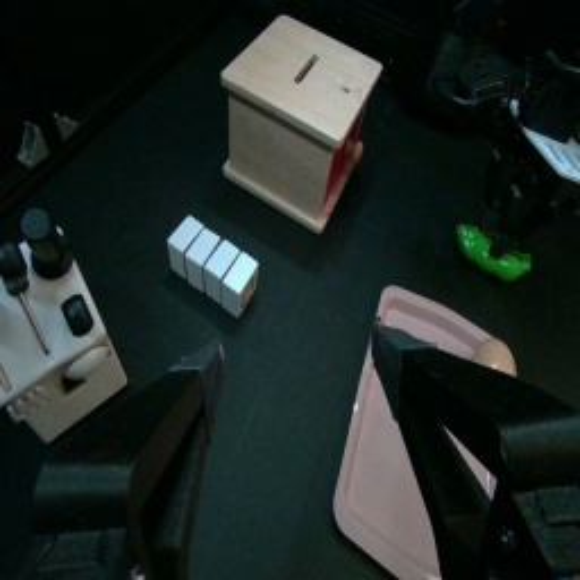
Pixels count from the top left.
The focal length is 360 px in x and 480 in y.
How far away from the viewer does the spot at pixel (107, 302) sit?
39.4cm.

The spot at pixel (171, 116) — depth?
54.5cm.

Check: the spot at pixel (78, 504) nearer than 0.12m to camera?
Yep.

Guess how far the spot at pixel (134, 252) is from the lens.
42.8cm.

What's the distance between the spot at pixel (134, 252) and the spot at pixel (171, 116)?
20.4cm.

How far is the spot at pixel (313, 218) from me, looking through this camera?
47.1cm.

